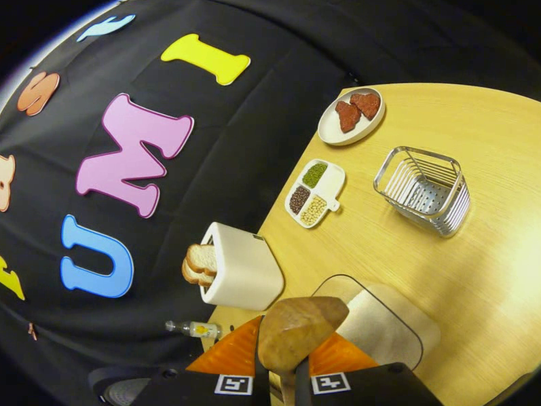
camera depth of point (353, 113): 46.7 cm
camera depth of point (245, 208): 74.2 cm
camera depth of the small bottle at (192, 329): 53.9 cm
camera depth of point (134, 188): 56.5 cm
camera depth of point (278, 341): 7.7 cm
